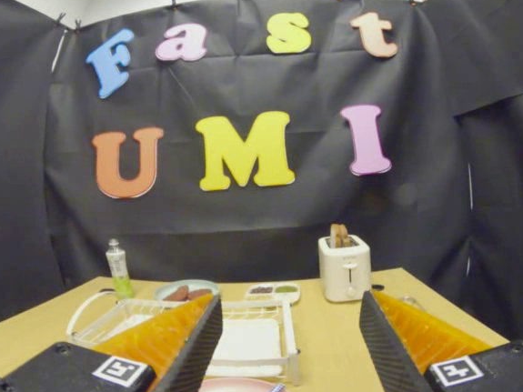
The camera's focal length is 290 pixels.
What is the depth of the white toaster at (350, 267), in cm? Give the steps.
Physical size ~ 13.4 cm
Endpoints: (319, 269), (371, 267)
Size in the image = sqrt((371 - 319)**2 + (269 - 267)**2) = 52 px
Depth = focal length * physical size / size in the image = 290 * 13.4 / 52 = 74.7 cm
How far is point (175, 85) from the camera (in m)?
1.037
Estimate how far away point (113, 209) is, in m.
0.990
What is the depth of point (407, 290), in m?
0.720
